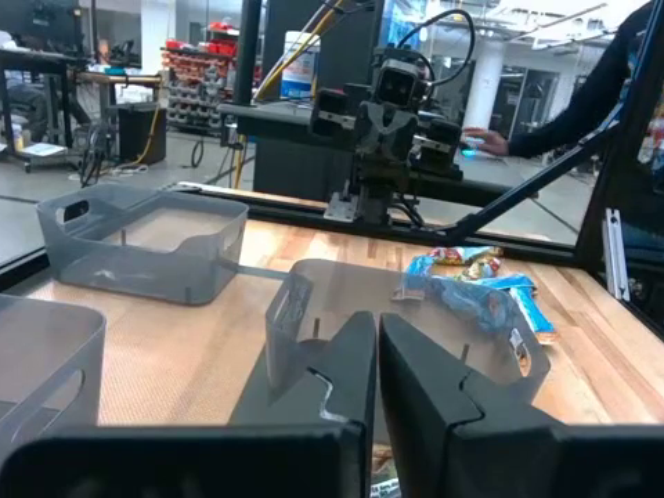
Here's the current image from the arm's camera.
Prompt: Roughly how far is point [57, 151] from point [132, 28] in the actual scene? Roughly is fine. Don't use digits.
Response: One hundred twenty-seven centimetres.

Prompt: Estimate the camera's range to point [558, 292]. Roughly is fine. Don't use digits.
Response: Sixty-seven centimetres.

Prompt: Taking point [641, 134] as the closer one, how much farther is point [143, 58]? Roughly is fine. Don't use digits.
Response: Three hundred twenty-four centimetres.

